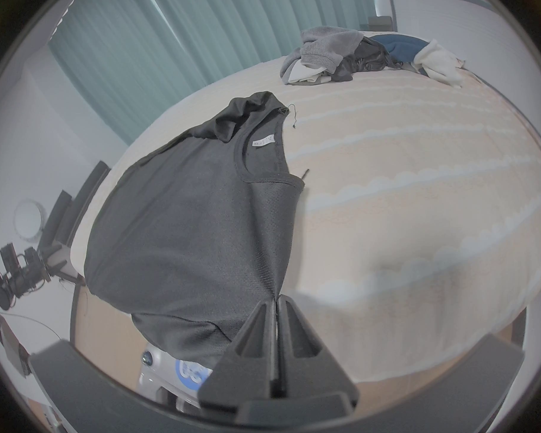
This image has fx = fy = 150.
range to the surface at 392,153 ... 13.0 cm.
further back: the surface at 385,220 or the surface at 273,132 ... The surface at 273,132.
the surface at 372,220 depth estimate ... 10.8 cm.
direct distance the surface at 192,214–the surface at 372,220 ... 18.5 cm.
